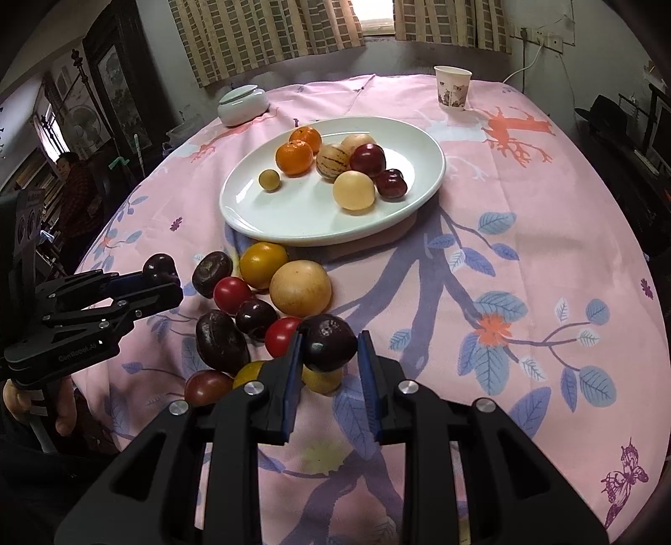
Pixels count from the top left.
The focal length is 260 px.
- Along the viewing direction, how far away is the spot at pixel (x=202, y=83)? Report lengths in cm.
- 99.9 centimeters
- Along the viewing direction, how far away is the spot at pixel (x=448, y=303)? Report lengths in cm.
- 17.4 centimeters
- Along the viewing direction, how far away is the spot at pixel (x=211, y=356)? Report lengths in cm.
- 15.1 centimeters
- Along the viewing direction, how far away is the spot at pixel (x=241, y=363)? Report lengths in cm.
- 16.0 centimeters
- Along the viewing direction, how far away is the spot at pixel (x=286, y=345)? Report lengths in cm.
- 15.6 centimeters
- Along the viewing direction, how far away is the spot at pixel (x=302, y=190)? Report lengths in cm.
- 28.3 centimeters
